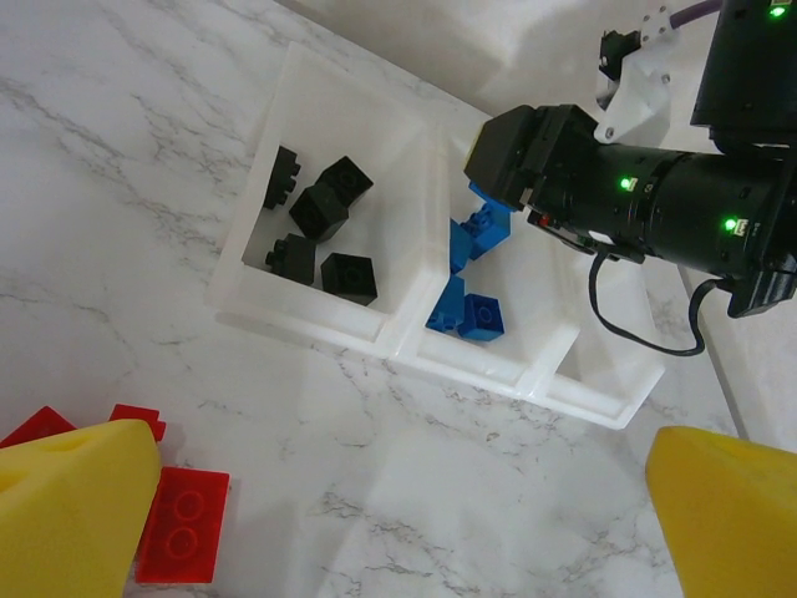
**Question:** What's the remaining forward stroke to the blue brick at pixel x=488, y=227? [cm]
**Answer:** 32.5 centimetres

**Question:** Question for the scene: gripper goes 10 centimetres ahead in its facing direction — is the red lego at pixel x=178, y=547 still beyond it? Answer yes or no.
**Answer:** no

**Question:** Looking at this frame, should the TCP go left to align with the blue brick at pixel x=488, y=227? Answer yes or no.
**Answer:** no

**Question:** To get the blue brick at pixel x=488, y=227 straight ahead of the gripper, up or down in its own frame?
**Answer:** down

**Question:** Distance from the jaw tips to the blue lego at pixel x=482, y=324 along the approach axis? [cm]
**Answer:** 26.3 centimetres

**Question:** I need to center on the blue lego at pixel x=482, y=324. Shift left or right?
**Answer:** right

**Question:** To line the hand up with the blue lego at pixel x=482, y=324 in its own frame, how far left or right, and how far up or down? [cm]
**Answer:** right by 6.3 centimetres, then down by 14.0 centimetres

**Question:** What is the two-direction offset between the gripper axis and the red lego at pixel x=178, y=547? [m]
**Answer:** left by 0.101 metres, then down by 0.134 metres

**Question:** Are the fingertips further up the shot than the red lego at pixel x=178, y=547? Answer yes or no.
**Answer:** yes

